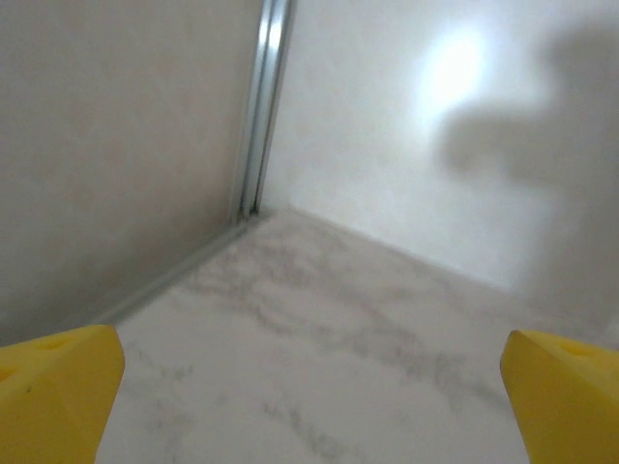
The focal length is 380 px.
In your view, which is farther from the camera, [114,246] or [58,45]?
[114,246]

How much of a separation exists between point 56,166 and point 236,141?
0.281 metres

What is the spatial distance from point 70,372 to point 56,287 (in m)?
0.318

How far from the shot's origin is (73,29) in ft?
0.881

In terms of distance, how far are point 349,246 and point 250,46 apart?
0.969ft

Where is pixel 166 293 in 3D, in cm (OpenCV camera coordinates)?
(-13.7, 6.1, 36.5)

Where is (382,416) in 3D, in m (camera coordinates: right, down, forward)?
(0.058, 0.146, 0.295)

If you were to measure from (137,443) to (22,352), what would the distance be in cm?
20.2

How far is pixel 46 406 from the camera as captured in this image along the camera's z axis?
0.231 feet

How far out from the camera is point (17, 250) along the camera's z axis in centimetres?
29.1

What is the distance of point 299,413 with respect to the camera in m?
0.282

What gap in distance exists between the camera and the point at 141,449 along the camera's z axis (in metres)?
0.236

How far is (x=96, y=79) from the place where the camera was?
30.1 cm

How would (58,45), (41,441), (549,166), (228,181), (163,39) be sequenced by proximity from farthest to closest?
1. (228,181)
2. (549,166)
3. (163,39)
4. (58,45)
5. (41,441)

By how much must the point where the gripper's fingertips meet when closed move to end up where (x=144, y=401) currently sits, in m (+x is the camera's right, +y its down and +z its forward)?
(-0.116, 0.091, 0.169)

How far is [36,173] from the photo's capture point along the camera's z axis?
28.2 centimetres

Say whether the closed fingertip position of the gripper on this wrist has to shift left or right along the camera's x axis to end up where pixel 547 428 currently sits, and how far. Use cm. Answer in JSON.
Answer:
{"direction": "right", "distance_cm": 4.9}

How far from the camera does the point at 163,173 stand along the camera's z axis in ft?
1.386

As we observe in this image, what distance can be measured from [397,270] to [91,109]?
0.384 metres

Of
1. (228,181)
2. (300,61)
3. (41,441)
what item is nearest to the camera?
(41,441)

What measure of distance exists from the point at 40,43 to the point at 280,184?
0.373 m

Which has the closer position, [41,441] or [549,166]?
[41,441]

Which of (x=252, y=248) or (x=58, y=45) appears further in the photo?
(x=252, y=248)

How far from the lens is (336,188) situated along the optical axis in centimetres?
55.9

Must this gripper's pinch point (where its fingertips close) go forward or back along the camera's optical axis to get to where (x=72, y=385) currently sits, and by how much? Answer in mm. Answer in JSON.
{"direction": "back", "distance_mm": 18}

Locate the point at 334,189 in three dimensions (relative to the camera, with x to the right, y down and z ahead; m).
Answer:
(0.038, -0.060, 0.560)

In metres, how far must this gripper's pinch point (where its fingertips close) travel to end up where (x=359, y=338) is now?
0.287
